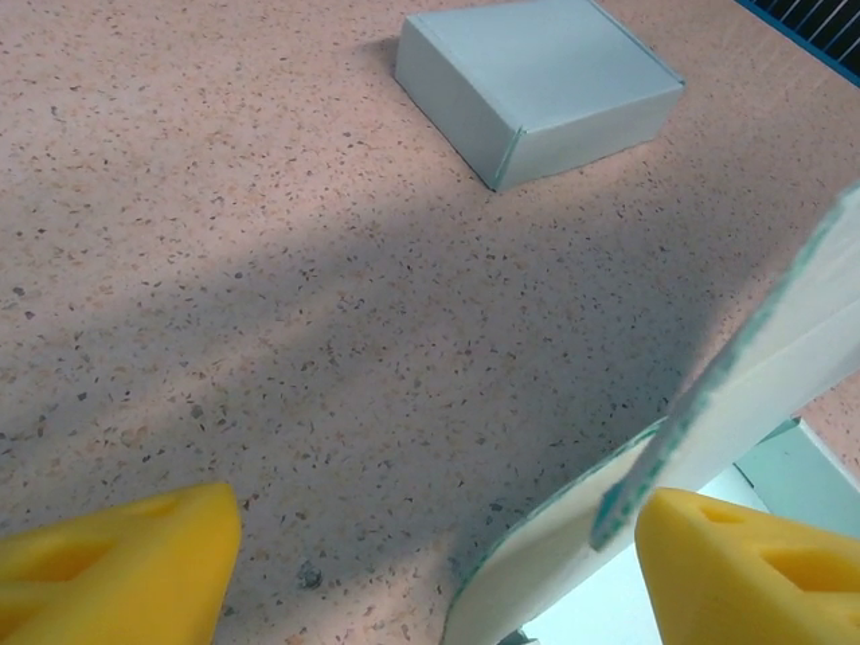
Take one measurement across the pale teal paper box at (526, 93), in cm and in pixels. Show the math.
Actual span ≈ 16.9 cm
Edges: (418, 106), (678, 76)
Span in pixels = sqrt((678 - 418)^2 + (106 - 76)^2) = 262 px
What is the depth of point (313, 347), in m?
0.217
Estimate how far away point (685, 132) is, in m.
0.380
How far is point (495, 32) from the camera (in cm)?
30.3
